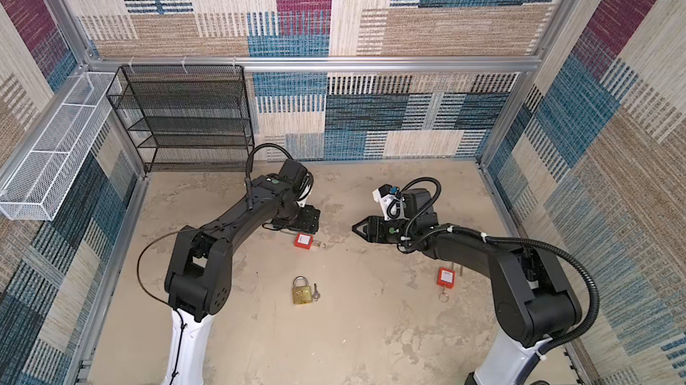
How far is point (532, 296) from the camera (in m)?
0.501
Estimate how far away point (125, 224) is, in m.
1.135
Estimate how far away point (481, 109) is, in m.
1.138
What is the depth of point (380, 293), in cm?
93.2
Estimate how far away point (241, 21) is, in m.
0.901
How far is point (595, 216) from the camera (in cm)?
81.4
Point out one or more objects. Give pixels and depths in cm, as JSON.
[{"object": "brass padlock", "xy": [301, 295], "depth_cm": 91.4}, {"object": "black wire mesh shelf rack", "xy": [179, 118], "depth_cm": 112.7}]
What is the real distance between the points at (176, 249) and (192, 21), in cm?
62.1
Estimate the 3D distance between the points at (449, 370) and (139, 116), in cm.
108.8
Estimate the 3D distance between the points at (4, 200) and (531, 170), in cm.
127.4
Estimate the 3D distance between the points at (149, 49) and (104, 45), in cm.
11.4
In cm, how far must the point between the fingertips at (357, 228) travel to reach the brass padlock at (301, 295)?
23.0
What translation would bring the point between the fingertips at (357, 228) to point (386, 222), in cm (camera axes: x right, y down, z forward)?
5.5, -2.2, -8.9
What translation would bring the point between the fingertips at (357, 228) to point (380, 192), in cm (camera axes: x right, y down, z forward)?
4.8, -9.6, -5.3
